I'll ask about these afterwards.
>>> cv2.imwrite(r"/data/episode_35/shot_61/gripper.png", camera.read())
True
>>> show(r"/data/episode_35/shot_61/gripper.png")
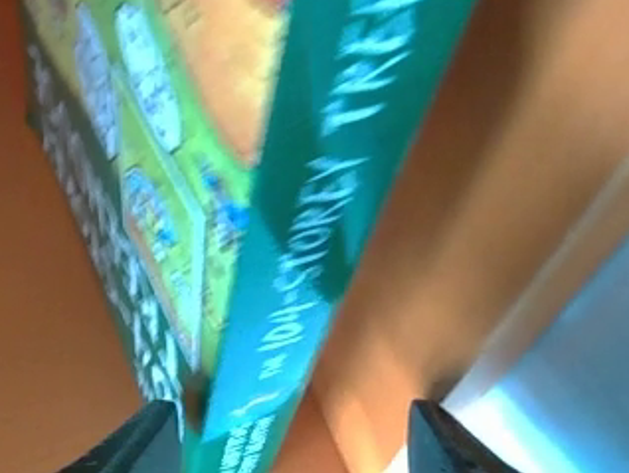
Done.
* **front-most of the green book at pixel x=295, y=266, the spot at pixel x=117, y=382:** green book at pixel x=295, y=266
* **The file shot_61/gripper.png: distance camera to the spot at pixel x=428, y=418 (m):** 0.129
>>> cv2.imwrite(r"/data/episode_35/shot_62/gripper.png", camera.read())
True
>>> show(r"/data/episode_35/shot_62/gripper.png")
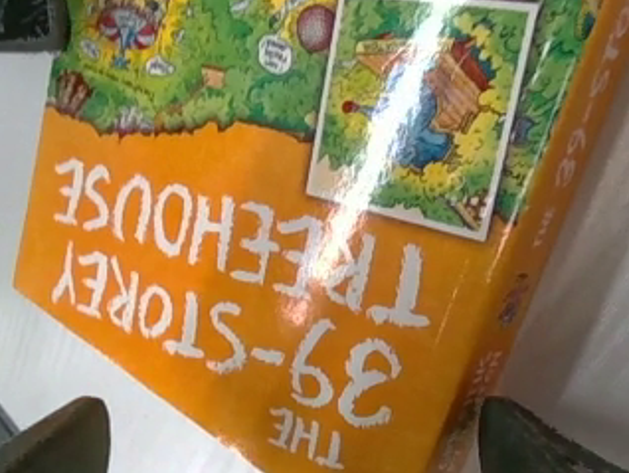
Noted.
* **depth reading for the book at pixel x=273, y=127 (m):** 0.155
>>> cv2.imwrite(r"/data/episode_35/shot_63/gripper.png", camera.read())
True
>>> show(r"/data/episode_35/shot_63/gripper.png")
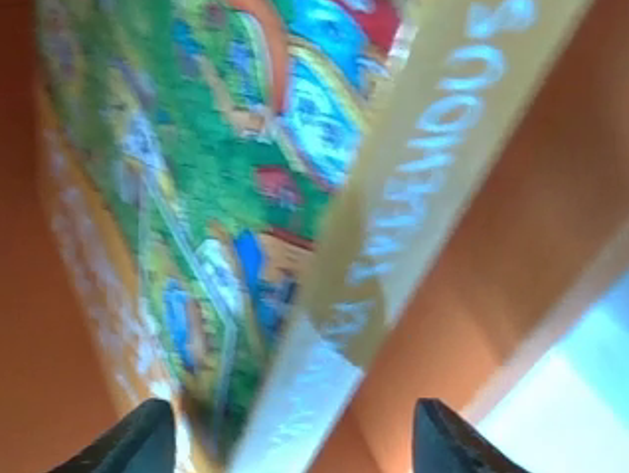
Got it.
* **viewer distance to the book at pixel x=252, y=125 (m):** 0.112
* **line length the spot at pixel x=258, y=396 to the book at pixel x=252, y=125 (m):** 0.044
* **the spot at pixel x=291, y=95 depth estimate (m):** 0.101
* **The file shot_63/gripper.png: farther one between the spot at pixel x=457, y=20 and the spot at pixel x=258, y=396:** spot at pixel x=258, y=396
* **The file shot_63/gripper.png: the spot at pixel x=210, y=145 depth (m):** 0.126
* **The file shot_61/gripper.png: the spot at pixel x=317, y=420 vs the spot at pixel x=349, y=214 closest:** spot at pixel x=349, y=214
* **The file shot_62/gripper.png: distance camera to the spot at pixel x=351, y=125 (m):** 0.144
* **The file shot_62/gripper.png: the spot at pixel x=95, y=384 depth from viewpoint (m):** 0.233
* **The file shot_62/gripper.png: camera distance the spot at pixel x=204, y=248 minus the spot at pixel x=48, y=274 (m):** -0.036
